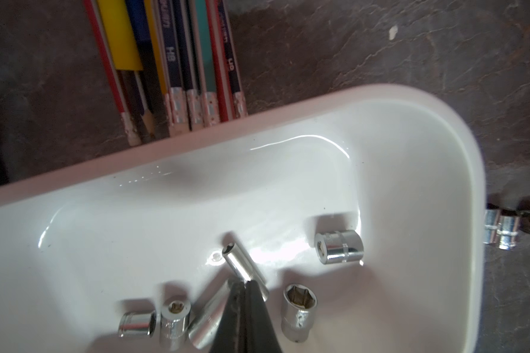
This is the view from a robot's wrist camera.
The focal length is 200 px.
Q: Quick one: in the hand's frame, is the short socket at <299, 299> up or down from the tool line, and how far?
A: 5.7 cm down.
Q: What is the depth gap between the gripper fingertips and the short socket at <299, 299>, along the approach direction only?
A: 3.3 cm.
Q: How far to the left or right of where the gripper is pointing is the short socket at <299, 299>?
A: 4.1 cm to the right.
